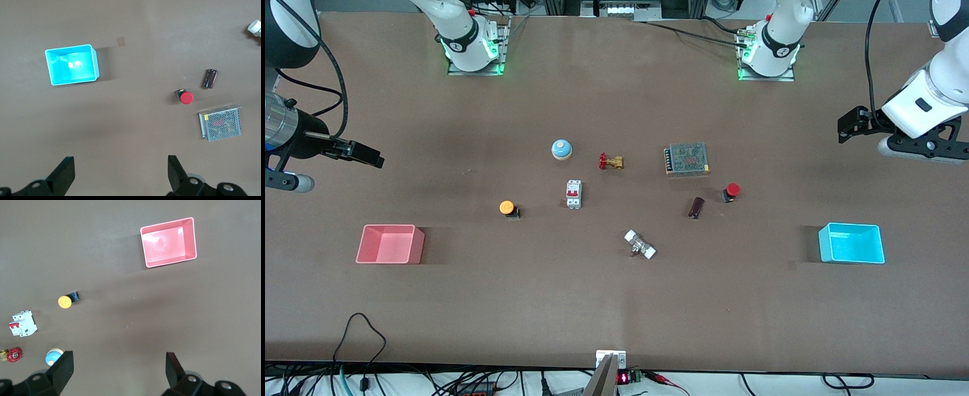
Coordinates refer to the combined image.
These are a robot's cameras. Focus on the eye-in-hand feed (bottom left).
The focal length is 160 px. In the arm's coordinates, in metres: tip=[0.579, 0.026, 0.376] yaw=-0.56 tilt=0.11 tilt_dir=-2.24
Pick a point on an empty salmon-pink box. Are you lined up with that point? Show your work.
Empty salmon-pink box: pixel (168, 242)
Spot straight below the gripper: (128, 290)
Offset right in the image ≈ 0.129 m
Offset up in the image ≈ 0.154 m
Image right, in the arm's axes = (cos(yaw), sin(yaw)) = (cos(-0.56), sin(-0.56)) = (0.847, -0.531)
Image up, in the arm's axes = (-sin(yaw), cos(yaw)) = (0.531, 0.847)
Move = offset right * image right + offset up * image up = 0.129 * (0.847, -0.531) + 0.154 * (0.531, 0.847) = (0.191, 0.062) m
Target = tip + move = (0.579, 0.026) + (0.191, 0.062) = (0.770, 0.088) m
Distance to move = sqrt(0.191^2 + 0.062^2) = 0.201 m
Lined up (within 0.02 m)? 0.201 >= 0.02, so no
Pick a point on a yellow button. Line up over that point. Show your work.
Yellow button: pixel (64, 301)
Spot straight below the gripper: (128, 290)
Offset right in the image ≈ -0.188 m
Offset up in the image ≈ -0.016 m
Image right, in the arm's axes = (cos(yaw), sin(yaw)) = (cos(-0.56), sin(-0.56)) = (0.847, -0.531)
Image up, in the arm's axes = (-sin(yaw), cos(yaw)) = (0.531, 0.847)
Move = offset right * image right + offset up * image up = -0.188 * (0.847, -0.531) + (-0.016) * (0.531, 0.847) = (-0.168, 0.086) m
Target = tip + move = (0.579, 0.026) + (-0.168, 0.086) = (0.411, 0.112) m
Distance to move = sqrt((-0.168)^2 + 0.086^2) = 0.189 m
Lined up to begin with (within 0.02 m)? 0.189 >= 0.02, so no
